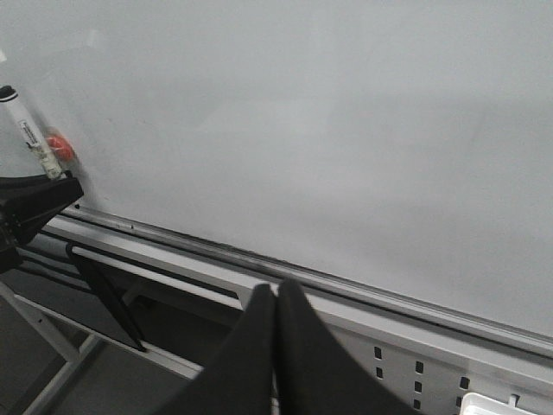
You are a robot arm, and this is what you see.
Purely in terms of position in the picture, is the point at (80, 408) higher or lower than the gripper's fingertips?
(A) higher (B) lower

B

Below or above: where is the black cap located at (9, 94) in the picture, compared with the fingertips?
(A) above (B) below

A

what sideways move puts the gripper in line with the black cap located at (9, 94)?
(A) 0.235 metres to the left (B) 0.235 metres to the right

A

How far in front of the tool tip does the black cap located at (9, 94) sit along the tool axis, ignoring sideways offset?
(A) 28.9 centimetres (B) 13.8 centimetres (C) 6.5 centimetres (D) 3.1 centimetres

A

